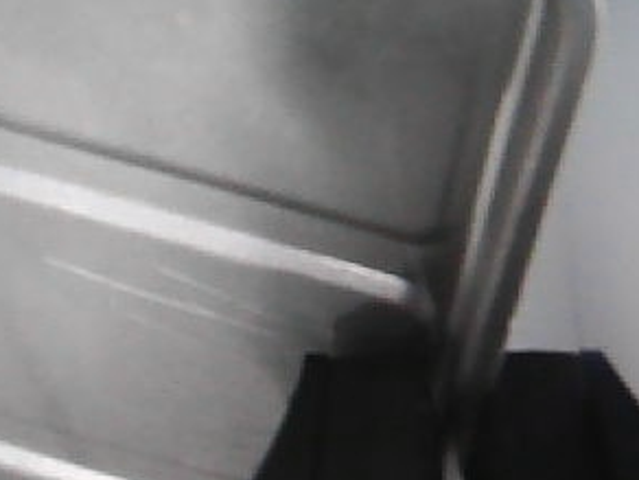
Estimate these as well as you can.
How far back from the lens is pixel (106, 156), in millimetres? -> 124 mm
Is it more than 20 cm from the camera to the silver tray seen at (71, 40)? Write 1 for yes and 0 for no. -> 0
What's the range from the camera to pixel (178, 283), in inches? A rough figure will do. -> 5 in
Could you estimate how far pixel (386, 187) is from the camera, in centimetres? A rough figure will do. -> 12 cm
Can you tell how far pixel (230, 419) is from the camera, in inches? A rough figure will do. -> 6 in
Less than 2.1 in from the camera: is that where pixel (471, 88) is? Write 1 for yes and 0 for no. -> 0
